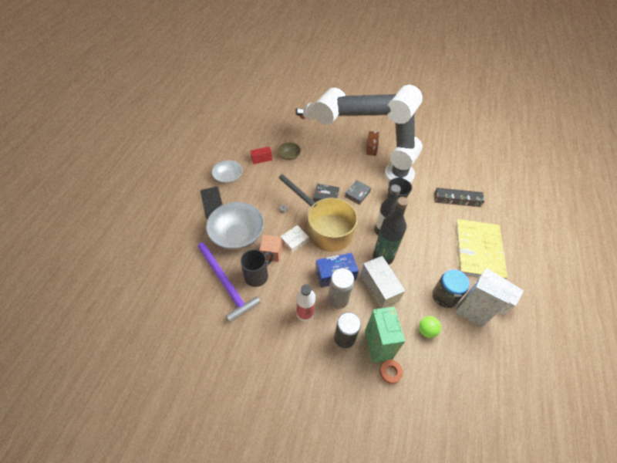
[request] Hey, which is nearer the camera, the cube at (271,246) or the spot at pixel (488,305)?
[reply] The spot at pixel (488,305), it seems.
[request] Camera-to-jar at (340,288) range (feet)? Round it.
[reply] Around 4 feet.
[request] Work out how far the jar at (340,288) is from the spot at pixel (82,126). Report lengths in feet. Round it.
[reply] ~5 feet
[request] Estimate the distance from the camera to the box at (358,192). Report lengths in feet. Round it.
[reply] 5 feet, roughly.
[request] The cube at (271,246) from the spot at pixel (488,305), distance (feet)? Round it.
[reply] Best guess: 2 feet.
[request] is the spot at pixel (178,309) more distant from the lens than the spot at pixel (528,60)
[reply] no
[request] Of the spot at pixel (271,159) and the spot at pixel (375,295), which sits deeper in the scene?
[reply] The spot at pixel (271,159) is the farther one.
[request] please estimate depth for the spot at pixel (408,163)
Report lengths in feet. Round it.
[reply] About 5 feet from the camera.
